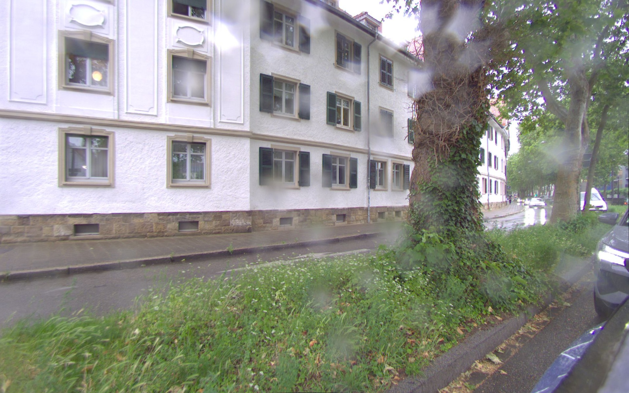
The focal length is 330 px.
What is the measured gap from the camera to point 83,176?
1094 centimetres

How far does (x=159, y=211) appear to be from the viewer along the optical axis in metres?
11.4

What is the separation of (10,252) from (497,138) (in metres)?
44.5

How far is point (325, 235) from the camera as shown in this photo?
11.9 m

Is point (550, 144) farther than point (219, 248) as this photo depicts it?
Yes

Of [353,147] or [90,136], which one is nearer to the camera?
[90,136]

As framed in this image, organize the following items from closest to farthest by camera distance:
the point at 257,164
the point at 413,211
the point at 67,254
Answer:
the point at 413,211, the point at 67,254, the point at 257,164

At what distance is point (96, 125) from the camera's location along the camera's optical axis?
10.7m

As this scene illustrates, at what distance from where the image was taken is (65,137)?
34.5 feet

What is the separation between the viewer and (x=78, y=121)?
10496 mm

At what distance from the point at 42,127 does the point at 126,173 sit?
2.65 m

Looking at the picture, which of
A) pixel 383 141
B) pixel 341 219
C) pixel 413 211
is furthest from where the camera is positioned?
pixel 383 141

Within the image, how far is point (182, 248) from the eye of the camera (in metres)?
9.15

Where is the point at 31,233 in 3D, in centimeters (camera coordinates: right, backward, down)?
(-854, -996, 120)

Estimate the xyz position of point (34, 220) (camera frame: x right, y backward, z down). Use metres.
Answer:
(-8.45, -9.98, 0.83)

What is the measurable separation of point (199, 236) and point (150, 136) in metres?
3.80

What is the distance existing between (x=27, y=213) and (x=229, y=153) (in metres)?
6.43

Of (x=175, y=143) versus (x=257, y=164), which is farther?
(x=257, y=164)

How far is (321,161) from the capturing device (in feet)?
50.3

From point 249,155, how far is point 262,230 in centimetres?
291

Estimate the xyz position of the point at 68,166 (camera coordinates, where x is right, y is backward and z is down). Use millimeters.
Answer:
(-7922, -10646, -830)

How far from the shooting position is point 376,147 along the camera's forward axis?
18263mm

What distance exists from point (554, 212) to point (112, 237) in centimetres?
1454
